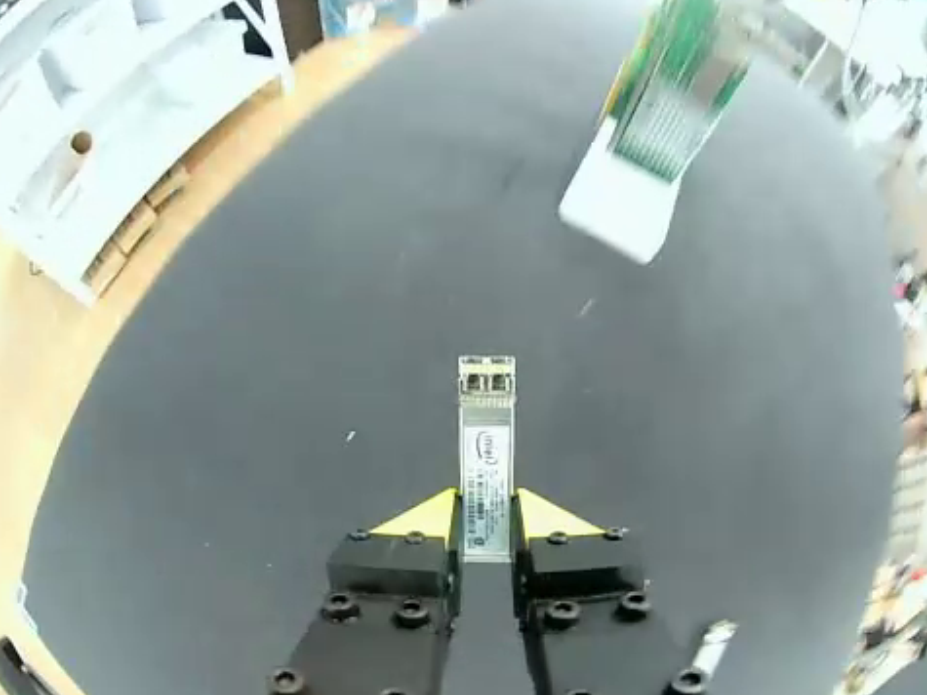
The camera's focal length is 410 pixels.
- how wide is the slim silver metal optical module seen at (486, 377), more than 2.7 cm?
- no
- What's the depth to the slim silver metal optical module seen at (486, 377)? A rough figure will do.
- 11 cm
